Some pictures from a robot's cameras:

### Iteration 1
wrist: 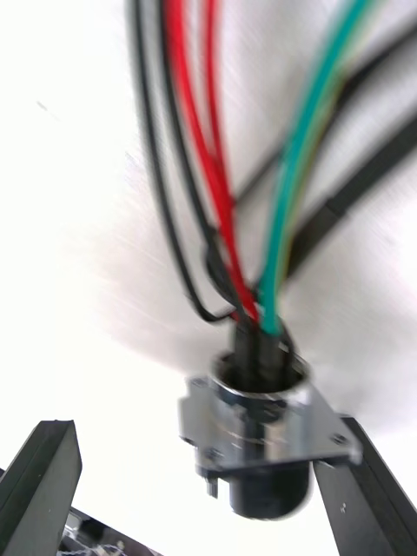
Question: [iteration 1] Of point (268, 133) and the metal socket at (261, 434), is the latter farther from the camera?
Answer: yes


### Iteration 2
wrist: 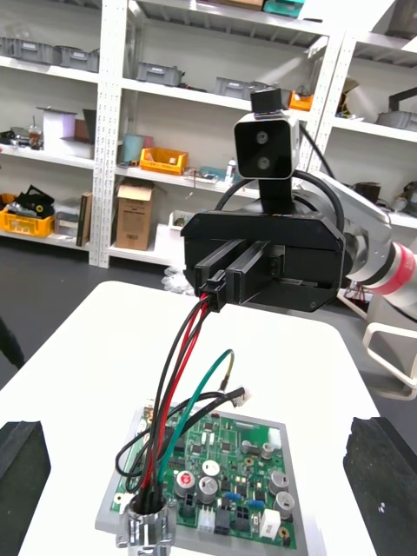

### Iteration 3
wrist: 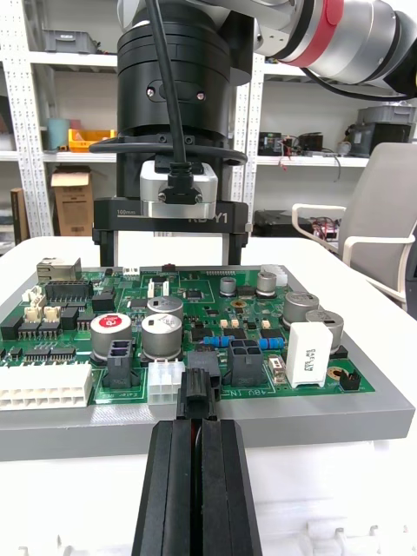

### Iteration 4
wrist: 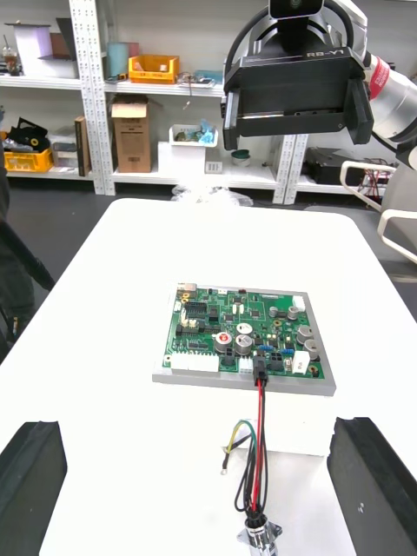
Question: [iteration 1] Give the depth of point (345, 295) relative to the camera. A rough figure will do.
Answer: 3 inches

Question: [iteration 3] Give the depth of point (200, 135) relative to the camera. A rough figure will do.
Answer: 10 inches

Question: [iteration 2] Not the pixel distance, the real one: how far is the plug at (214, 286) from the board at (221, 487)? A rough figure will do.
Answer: 10 inches

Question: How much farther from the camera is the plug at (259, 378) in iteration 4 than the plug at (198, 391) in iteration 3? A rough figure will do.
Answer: 9 inches

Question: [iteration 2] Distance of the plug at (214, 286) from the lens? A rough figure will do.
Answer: 7 inches

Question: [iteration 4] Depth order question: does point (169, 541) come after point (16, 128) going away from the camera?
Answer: no

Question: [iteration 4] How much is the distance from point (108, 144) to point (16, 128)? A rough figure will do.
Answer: 29 inches

